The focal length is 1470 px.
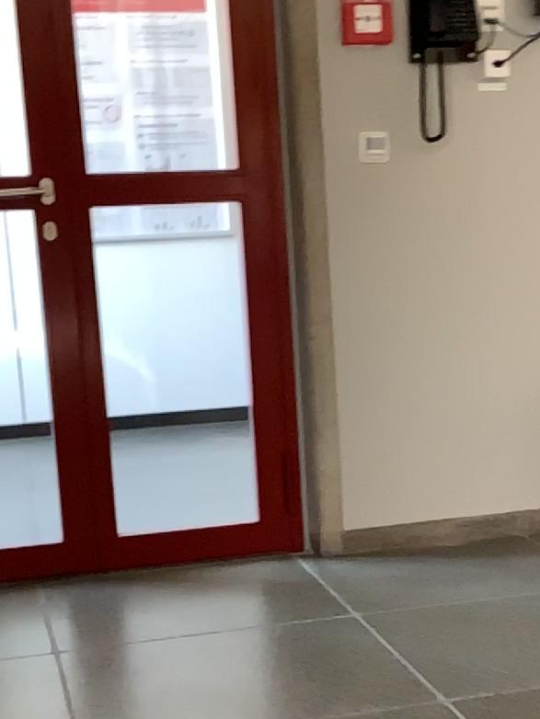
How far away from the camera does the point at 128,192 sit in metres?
4.21

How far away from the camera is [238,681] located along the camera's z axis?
3098 mm

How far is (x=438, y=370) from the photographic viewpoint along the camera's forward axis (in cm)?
426

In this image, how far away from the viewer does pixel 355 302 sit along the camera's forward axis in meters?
4.20

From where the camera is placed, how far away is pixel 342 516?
4217 mm

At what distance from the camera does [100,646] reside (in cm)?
342

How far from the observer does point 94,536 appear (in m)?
4.09

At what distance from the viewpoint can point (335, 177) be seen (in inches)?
163
